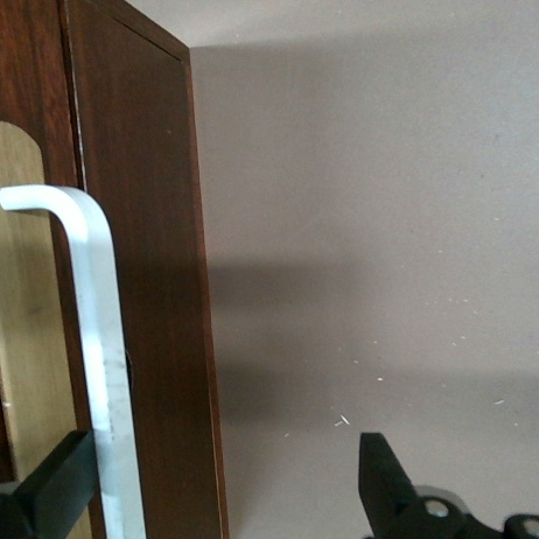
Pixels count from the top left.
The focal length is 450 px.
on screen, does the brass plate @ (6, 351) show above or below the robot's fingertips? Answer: above
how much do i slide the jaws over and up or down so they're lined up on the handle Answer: left by 0.037 metres, up by 0.044 metres
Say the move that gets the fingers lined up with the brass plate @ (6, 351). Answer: left by 0.068 metres, up by 0.043 metres
